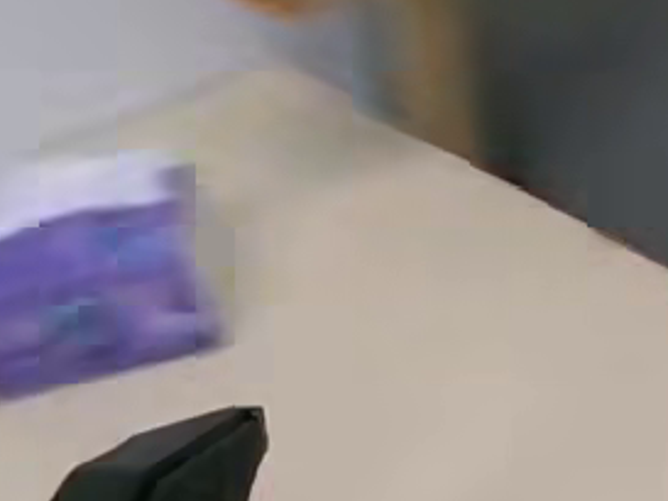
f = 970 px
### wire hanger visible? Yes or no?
No

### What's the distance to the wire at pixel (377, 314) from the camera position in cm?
The camera can't see the wire from here.

### Camera-to-pixel (243, 411) range in cm?
10.4 cm

### If I'm looking through this camera, how far away is pixel (1, 240) in cm?
49.4 cm

